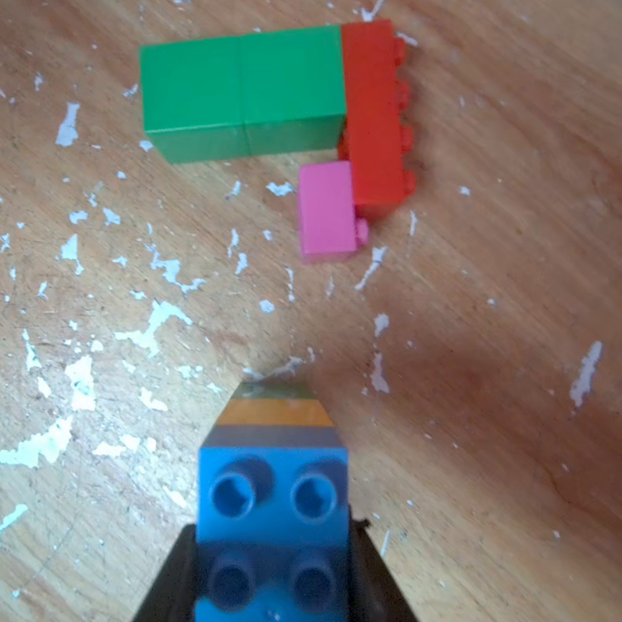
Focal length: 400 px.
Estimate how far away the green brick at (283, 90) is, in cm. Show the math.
Physical size: about 3.9 cm
Opposite edges: (241, 94), (343, 86)
Size in the image = sqrt((343 - 241)^2 + (94 - 86)^2) = 102 px
Depth = focal length * physical size / size in the image = 400 * 3.9 / 102 = 15.3 cm
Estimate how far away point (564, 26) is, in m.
0.18
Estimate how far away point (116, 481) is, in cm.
17.9
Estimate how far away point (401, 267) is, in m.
0.18
